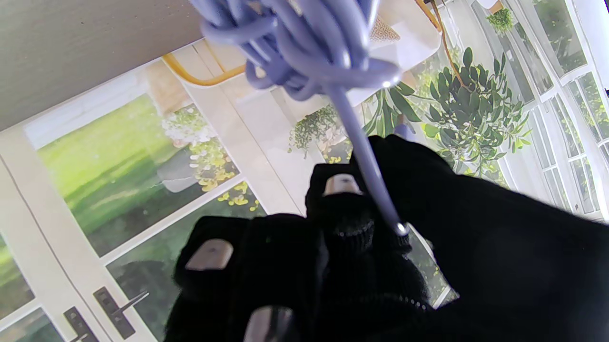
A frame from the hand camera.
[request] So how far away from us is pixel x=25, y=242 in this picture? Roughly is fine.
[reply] 13 inches
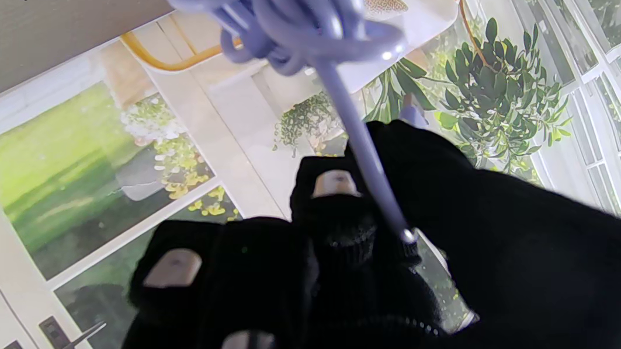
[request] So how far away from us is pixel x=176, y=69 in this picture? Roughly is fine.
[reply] 15 inches
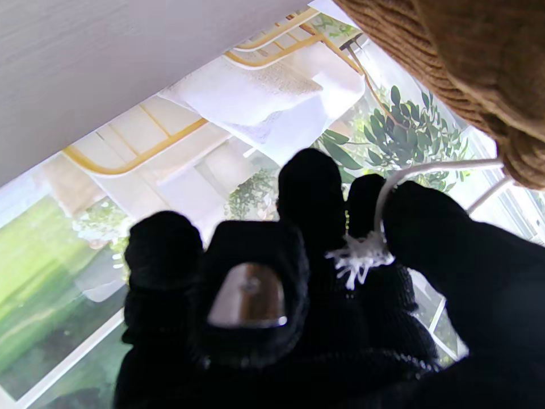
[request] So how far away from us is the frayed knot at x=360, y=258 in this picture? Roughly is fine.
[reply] 4 inches
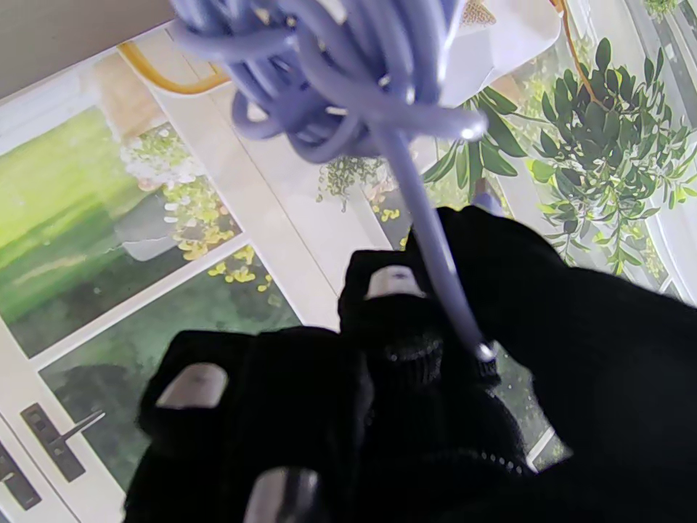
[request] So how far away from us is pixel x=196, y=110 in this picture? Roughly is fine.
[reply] 15 inches
